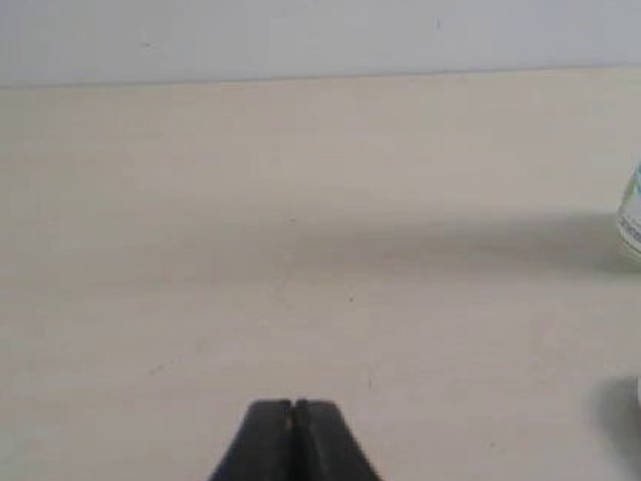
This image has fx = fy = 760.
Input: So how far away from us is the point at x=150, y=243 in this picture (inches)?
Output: 18.2 inches from the camera.
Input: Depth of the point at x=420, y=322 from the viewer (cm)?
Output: Roughly 41.1 centimetres.
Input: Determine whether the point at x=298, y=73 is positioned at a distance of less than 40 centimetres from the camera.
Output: no
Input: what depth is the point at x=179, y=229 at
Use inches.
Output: Looks like 18.7 inches.
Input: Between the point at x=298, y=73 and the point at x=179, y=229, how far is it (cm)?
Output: Approximately 25.3 centimetres.
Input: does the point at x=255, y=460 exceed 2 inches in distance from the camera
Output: yes
